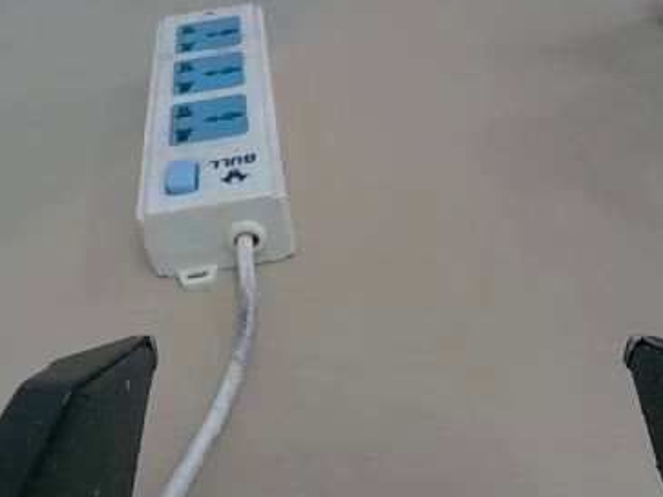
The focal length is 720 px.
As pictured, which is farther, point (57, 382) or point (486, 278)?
point (486, 278)

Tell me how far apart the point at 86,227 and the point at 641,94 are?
10.13 inches

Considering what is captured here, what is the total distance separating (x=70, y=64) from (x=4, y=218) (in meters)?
0.136

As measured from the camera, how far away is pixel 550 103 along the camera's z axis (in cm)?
34.2

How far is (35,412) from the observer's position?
0.072 m

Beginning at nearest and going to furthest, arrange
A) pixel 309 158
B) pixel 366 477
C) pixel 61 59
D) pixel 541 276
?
pixel 366 477 < pixel 541 276 < pixel 309 158 < pixel 61 59

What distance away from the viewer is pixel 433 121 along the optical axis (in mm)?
338

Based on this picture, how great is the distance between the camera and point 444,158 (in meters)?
0.318

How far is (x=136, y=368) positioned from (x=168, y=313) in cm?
17.2

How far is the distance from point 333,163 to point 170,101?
74 millimetres

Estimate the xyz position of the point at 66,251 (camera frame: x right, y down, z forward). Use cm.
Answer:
(-10.9, 0.1, 29.6)

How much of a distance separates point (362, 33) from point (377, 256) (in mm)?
179

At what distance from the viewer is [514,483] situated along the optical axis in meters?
0.200

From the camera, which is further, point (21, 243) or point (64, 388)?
point (21, 243)

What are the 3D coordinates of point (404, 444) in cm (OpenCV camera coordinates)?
(2.2, 5.9, 21.4)

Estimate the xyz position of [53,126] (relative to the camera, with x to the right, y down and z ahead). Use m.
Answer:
(-0.141, -0.062, 0.370)

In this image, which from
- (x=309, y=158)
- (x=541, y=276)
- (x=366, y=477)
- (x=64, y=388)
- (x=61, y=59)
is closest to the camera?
(x=64, y=388)

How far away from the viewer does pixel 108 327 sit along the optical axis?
0.859 ft

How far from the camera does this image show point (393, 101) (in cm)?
35.4

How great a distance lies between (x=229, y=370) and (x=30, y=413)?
0.169 meters

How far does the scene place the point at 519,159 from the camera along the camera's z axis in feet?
1.025

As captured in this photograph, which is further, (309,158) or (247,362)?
(309,158)

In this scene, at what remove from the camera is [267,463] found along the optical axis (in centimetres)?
21.4
